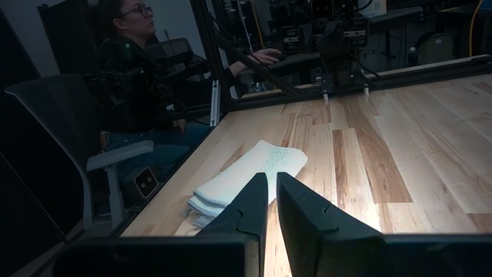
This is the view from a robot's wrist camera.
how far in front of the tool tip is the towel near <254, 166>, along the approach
roughly 30.1 cm
